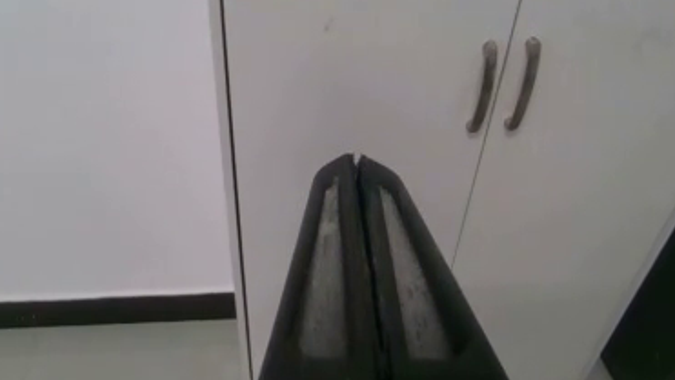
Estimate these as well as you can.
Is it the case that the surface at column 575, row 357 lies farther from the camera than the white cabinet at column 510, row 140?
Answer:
yes
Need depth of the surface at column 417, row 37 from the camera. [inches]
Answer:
17.7 in
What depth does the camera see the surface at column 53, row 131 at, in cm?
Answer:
74.4 cm
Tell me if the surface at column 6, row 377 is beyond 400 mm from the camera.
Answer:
yes
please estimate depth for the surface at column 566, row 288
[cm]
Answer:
68.7 cm
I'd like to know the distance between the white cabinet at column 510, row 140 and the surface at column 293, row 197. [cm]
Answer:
19.8 cm
